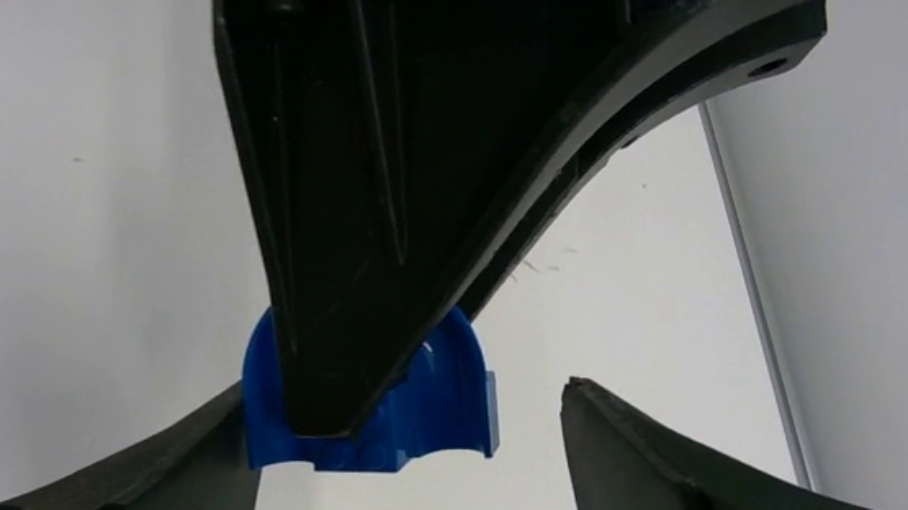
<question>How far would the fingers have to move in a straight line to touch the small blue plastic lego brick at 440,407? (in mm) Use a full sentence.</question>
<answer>The gap between the jaw tips and the small blue plastic lego brick at 440,407 is about 23 mm.</answer>
